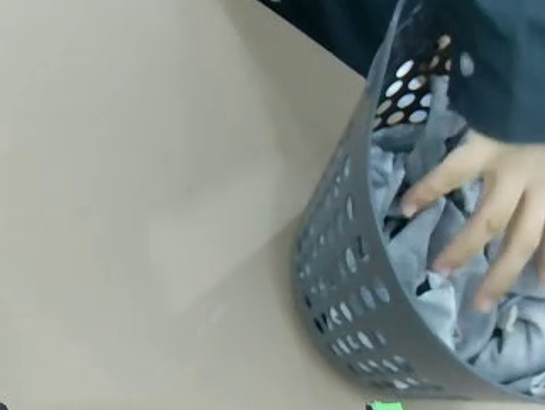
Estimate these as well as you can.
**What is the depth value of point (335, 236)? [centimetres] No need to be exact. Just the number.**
35

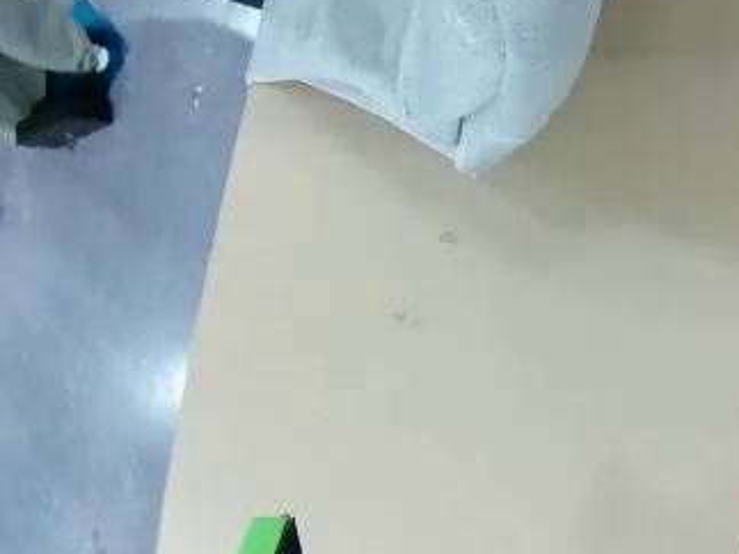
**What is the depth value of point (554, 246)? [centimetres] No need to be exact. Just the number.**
43

